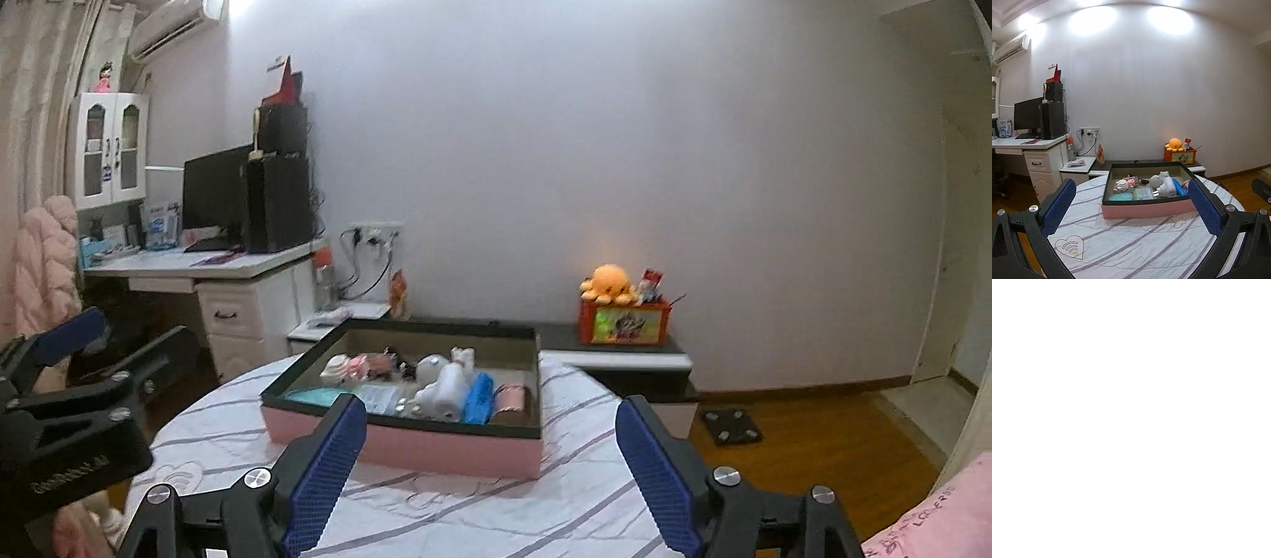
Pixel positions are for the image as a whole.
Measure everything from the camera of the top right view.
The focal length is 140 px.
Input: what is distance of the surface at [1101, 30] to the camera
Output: The surface at [1101, 30] sits about 124.8 cm away.
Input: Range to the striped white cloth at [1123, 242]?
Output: Around 22.0 cm.
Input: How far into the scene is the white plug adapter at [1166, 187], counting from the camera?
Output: Maybe 36.1 cm.
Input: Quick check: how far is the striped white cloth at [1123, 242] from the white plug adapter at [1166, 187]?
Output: I get 19.7 cm.
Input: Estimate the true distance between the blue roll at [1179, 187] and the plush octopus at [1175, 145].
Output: ~103.4 cm
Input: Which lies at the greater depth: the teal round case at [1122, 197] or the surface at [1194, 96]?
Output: The surface at [1194, 96] sits farther back.
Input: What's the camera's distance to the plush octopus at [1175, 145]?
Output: That's 134.9 cm.
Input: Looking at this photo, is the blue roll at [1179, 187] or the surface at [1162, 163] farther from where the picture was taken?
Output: The farther one is the surface at [1162, 163].
